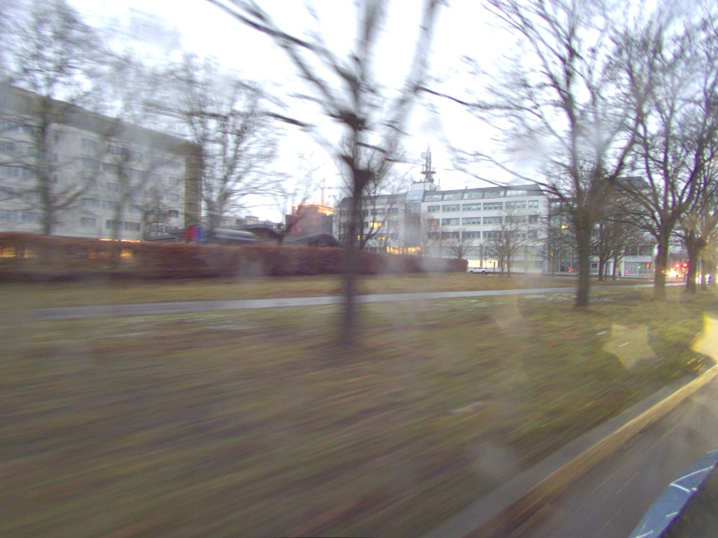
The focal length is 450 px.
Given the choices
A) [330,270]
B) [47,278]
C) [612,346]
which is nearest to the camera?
[612,346]

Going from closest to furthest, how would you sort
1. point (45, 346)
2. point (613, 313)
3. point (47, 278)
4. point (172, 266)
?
point (45, 346) < point (613, 313) < point (47, 278) < point (172, 266)

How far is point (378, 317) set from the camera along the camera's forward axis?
433 inches

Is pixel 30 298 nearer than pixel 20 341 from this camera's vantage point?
No

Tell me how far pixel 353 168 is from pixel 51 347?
16.8 ft

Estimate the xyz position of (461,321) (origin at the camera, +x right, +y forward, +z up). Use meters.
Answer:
(2.41, 10.76, -1.19)

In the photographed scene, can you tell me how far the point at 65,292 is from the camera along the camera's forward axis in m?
13.2

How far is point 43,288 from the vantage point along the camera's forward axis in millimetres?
15129

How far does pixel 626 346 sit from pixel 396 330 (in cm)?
389

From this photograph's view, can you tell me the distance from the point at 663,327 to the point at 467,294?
9.32 meters

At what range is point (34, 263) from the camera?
1591 cm

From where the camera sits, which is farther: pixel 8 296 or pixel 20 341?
pixel 8 296

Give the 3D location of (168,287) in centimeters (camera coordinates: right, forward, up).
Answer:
(-769, 1747, -70)

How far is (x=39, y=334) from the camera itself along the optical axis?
7.03 metres

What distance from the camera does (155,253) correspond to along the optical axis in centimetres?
2055

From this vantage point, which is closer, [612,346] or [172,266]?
[612,346]

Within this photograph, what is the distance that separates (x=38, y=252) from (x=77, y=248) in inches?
61.7

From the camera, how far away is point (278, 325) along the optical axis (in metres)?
9.13

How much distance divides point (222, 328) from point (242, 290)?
345 inches

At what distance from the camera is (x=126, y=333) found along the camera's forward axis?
7.47 metres

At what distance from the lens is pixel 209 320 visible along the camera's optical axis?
9072 millimetres

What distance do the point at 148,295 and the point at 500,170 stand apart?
11.9m

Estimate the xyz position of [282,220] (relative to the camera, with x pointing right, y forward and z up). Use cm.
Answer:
(-615, 3540, 377)
